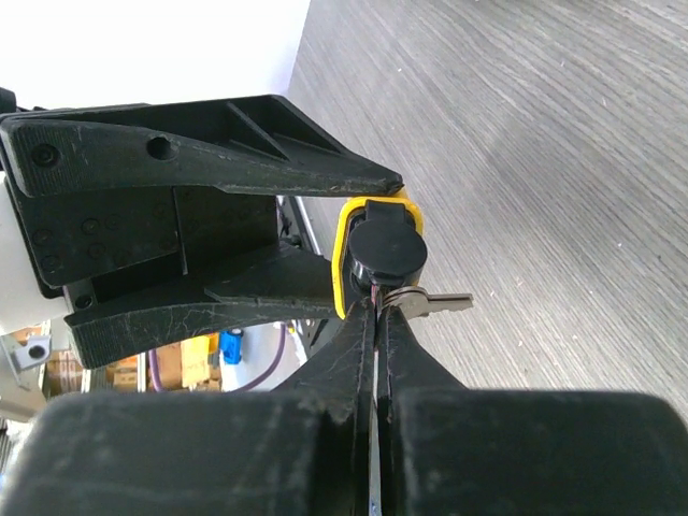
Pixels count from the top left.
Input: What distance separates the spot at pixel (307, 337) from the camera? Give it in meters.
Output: 0.538 m
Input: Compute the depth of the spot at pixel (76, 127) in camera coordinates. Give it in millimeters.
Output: 152 mm
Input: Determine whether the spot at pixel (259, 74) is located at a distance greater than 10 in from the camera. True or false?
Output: True
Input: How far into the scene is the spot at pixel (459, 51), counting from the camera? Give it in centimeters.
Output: 30.0 cm
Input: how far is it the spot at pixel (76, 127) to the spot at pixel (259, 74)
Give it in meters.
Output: 0.587 m
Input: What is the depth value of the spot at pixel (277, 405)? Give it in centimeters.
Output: 3.4 cm
